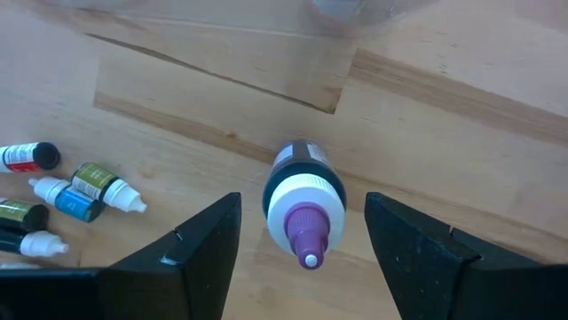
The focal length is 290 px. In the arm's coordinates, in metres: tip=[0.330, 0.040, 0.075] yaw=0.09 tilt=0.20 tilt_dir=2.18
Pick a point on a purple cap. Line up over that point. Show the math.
Purple cap: pixel (306, 226)
Spot straight below the gripper: (311, 209)
Error right in the picture ≈ -0.001 m
Error up in the picture ≈ 0.003 m
Picture right, in the arm's axes = (cos(yaw), sin(yaw)) = (cos(0.09), sin(0.09)) = (0.996, 0.090)
Picture up, in the arm's axes = (-sin(yaw), cos(yaw)) = (-0.090, 0.996)
Move = error right × picture right + error up × picture up = -0.001 × (0.996, 0.090) + 0.003 × (-0.090, 0.996) = (-0.001, 0.003) m
New position = tip + move = (0.330, 0.040) + (-0.001, 0.003) = (0.329, 0.043) m
Length of the move = √((-0.001)² + 0.003²) = 0.003 m
Already lined up (within 0.02 m)? 0.003 < 0.02, so yes
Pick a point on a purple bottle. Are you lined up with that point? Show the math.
Purple bottle: pixel (304, 204)
Spot straight below the gripper: (311, 209)
Error right in the picture ≈ -0.001 m
Error up in the picture ≈ 0.007 m
Picture right, in the arm's axes = (cos(yaw), sin(yaw)) = (cos(0.09), sin(0.09)) = (0.996, 0.090)
Picture up, in the arm's axes = (-sin(yaw), cos(yaw)) = (-0.090, 0.996)
Move = error right × picture right + error up × picture up = -0.001 × (0.996, 0.090) + 0.007 × (-0.090, 0.996) = (-0.002, 0.007) m
New position = tip + move = (0.330, 0.040) + (-0.002, 0.007) = (0.328, 0.047) m
Length of the move = √((-0.002)² + 0.007²) = 0.007 m
Lined up (within 0.02 m)? 0.007 < 0.02, so yes
